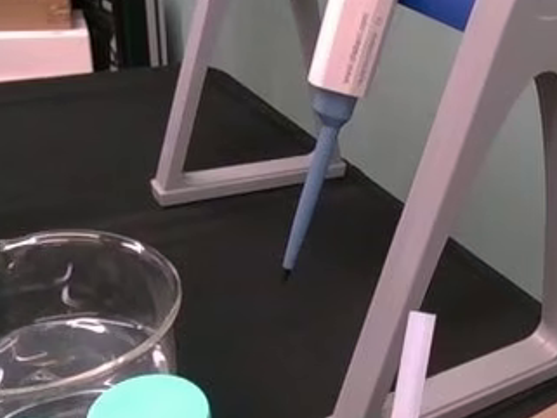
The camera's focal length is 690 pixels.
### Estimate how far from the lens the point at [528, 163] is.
77.8 centimeters

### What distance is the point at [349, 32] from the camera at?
31.0 centimeters

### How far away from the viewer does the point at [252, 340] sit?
41.8 centimeters

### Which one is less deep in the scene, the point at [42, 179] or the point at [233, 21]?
the point at [42, 179]

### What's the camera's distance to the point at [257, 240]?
51.6 centimeters

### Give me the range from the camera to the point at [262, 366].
39.8 centimeters

